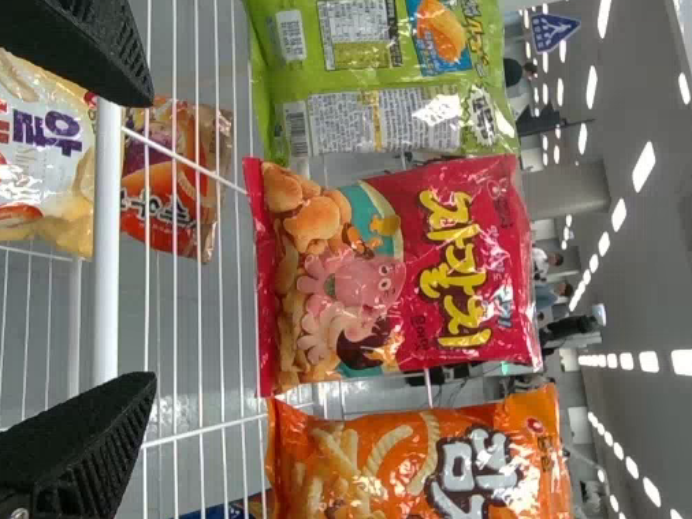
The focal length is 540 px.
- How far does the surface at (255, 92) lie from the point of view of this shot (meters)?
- 0.439 meters or so.
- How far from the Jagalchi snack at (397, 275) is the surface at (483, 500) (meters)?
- That's roughly 0.167 meters.
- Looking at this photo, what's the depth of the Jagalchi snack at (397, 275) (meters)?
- I'd say 0.400 meters.
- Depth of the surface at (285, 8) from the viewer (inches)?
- 16.5 inches.
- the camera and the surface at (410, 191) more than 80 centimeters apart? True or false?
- false
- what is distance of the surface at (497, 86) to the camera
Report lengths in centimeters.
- I'd say 47.7 centimeters.
